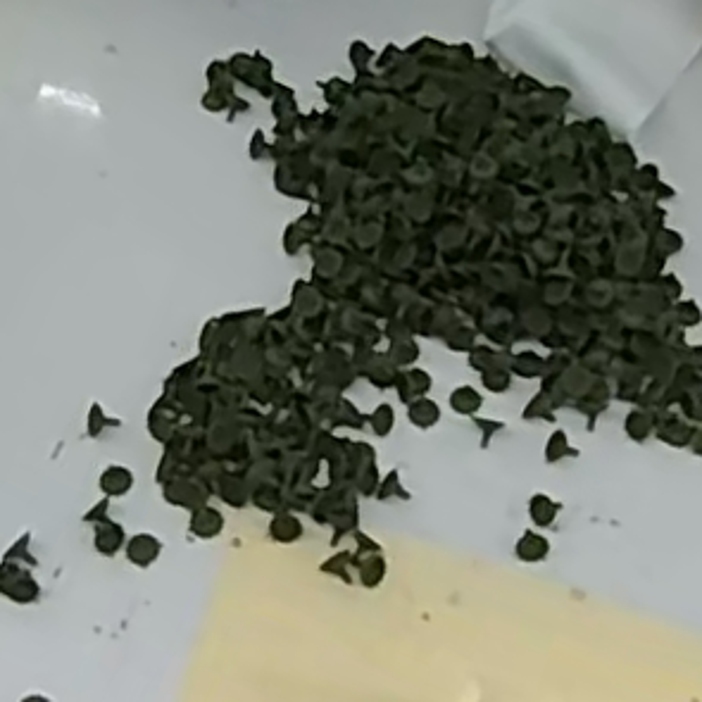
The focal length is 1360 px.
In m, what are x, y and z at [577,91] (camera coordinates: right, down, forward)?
(0.058, -0.067, 0.353)

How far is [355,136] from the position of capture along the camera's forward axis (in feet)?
1.11

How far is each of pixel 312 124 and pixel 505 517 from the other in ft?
0.39

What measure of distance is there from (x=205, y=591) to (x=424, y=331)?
0.08 meters

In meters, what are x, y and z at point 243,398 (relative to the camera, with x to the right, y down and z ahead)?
(-0.024, 0.011, 0.306)

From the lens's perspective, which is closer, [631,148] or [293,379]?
[293,379]

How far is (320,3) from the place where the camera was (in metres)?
0.38

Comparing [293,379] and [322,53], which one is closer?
[293,379]

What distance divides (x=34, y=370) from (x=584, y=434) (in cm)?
12.7

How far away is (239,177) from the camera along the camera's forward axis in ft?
1.13

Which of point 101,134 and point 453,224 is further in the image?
point 101,134

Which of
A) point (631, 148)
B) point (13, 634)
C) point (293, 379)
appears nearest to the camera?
point (13, 634)

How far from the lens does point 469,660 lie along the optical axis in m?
0.28

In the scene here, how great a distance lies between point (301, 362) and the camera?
0.31m

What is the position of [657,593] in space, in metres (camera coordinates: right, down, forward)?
(0.066, 0.052, 0.289)

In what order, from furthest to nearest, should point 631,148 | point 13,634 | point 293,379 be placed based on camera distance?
point 631,148
point 293,379
point 13,634

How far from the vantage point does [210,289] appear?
327mm

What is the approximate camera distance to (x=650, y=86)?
35.8 cm

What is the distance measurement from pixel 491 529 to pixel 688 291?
0.266ft

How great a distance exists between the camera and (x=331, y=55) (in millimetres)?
368

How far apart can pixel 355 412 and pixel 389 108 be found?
0.269 ft

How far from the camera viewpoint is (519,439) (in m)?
0.31

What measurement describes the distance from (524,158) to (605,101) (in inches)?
1.64
